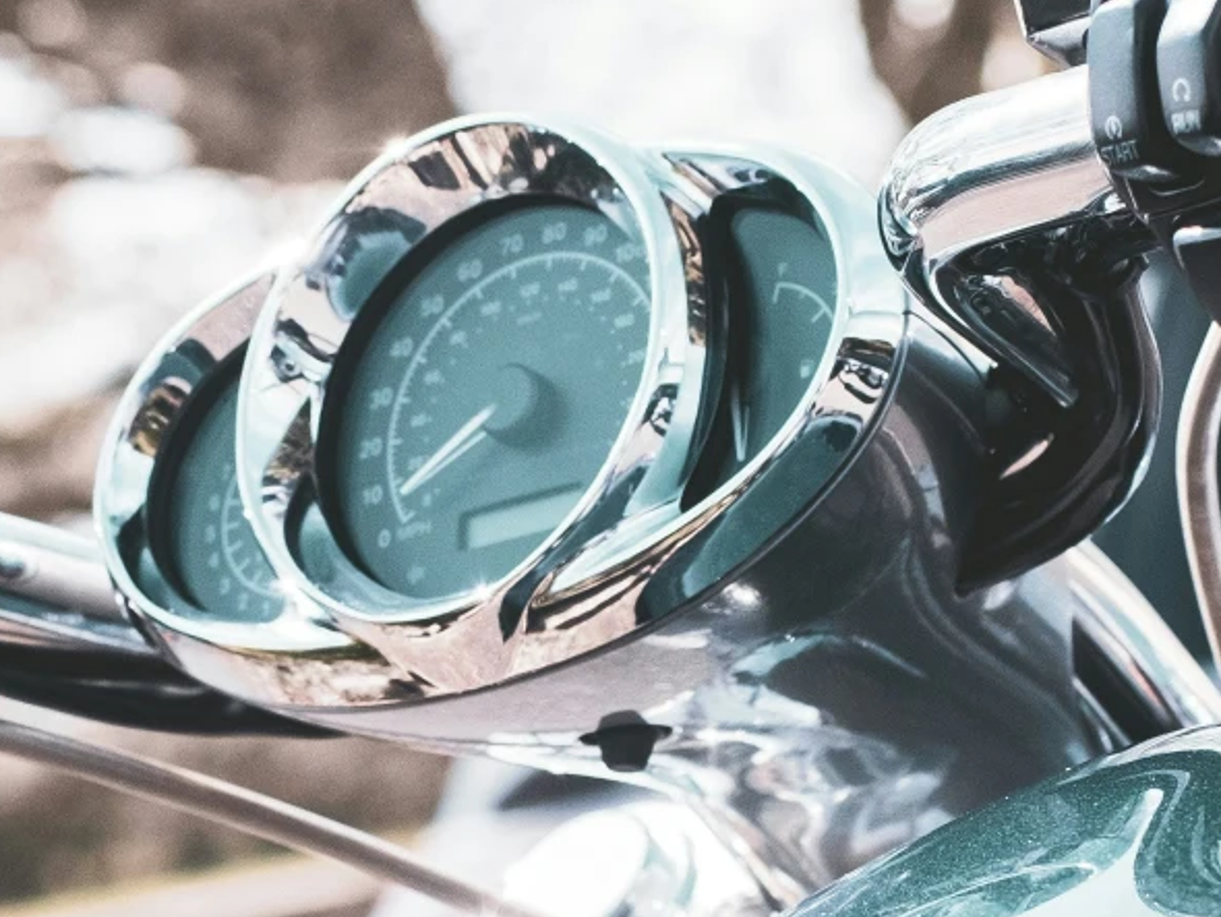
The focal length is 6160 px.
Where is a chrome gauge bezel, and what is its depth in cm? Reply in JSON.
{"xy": [613, 520], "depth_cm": 160.8}
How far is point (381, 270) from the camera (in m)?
1.725
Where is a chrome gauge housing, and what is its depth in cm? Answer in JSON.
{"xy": [505, 423], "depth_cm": 167.0}
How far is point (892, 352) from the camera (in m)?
1.610
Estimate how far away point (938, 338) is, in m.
1.648
